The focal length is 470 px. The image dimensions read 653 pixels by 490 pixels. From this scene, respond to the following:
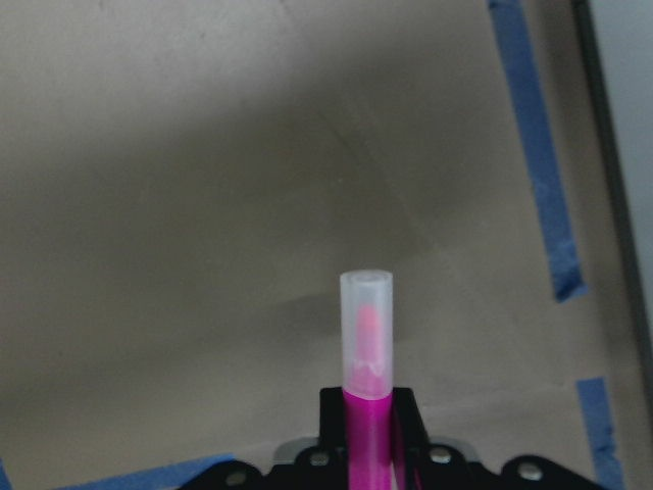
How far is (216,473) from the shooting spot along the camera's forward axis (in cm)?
10.5

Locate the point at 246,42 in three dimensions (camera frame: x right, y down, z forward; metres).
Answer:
(-0.026, -0.063, 0.146)

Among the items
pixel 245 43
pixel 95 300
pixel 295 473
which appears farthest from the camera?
pixel 95 300

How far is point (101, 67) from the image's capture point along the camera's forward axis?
15.2cm

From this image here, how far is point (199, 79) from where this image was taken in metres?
0.149

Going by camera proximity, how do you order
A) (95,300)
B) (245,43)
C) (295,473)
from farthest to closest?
(95,300)
(245,43)
(295,473)

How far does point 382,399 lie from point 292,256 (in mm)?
54

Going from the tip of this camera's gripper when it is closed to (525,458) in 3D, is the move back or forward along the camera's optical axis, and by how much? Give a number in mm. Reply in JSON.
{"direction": "back", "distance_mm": 51}

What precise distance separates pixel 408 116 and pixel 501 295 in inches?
2.59

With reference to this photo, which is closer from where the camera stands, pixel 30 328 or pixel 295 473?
pixel 295 473

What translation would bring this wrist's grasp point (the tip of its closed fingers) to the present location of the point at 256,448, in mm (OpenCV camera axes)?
(-40, 18, 16)

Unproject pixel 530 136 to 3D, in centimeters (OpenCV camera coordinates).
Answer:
(6.1, -3.3, 14.5)

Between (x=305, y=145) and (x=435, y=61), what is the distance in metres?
0.047

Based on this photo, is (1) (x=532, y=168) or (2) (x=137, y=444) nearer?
(1) (x=532, y=168)

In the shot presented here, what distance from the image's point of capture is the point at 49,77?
0.503 feet

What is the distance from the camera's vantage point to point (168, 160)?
15.5cm

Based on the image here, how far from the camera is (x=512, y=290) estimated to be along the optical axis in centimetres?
15.6

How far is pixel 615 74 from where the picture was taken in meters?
0.137

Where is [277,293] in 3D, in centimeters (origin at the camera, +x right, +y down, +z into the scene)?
(-1.9, 1.7, 16.3)

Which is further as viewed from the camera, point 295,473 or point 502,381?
point 502,381

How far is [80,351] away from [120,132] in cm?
8.3

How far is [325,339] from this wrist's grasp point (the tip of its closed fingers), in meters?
0.029

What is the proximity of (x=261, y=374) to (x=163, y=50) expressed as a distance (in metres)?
0.114

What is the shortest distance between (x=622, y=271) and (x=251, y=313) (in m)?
0.123

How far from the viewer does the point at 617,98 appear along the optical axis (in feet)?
0.456

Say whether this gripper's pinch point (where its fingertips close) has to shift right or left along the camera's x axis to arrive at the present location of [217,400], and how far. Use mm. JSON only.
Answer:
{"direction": "left", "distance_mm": 54}

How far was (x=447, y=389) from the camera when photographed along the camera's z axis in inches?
6.49
